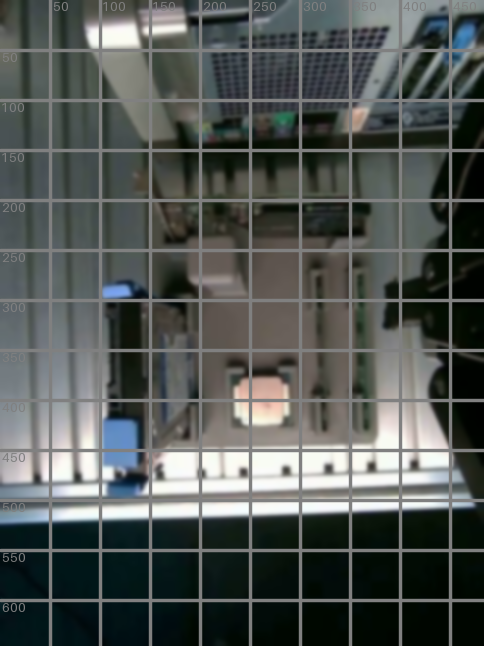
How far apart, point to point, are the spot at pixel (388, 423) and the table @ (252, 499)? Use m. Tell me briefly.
approx 0.146 m
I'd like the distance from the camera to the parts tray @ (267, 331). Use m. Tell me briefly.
Maybe 0.368 m.
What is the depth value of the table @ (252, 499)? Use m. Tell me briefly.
Around 0.372 m.
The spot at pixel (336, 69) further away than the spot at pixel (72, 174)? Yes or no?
no
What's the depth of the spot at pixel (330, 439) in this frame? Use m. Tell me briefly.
Looks like 0.366 m.
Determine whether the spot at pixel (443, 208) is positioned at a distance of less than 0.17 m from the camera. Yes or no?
yes
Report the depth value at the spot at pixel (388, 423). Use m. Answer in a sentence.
Its depth is about 0.369 m.
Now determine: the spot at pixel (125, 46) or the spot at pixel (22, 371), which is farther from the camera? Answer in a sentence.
The spot at pixel (22, 371) is farther.
